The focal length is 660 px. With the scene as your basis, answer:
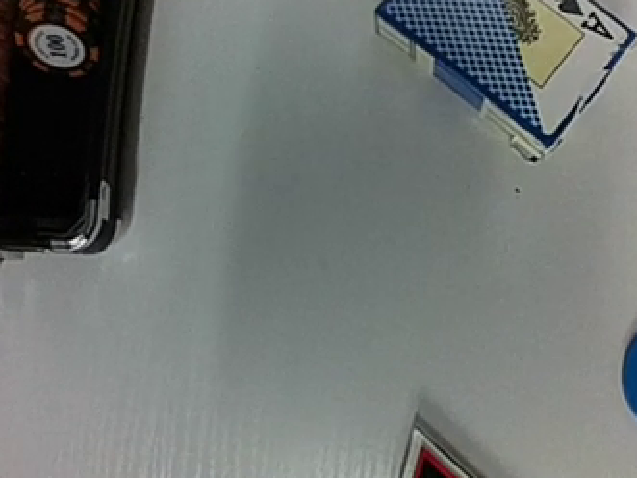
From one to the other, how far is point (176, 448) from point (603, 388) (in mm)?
179

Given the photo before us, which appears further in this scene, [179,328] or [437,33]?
[179,328]

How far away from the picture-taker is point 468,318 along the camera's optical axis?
0.26 m

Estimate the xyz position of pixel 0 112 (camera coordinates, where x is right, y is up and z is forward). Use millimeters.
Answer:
(-139, 53, 262)

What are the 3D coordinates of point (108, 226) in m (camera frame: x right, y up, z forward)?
(-0.083, 0.005, 0.254)

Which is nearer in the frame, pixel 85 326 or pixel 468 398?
pixel 468 398

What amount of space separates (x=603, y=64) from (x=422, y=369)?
0.466 ft

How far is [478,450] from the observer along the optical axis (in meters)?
0.25

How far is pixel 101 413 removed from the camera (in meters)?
0.27

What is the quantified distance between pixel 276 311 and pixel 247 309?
0.01 meters

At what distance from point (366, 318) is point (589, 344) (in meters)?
0.09

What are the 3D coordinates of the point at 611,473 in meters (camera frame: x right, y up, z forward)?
(0.118, -0.097, 0.242)

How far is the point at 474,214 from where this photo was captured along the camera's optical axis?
0.858ft

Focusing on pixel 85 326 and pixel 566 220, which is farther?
pixel 85 326

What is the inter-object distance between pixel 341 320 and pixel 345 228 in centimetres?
3.7

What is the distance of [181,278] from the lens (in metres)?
0.27

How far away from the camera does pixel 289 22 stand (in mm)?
281

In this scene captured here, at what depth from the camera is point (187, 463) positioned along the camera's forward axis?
26.5 centimetres

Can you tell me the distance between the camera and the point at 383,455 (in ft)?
0.84

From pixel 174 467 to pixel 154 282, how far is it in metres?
0.08

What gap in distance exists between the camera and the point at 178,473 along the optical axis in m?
0.27
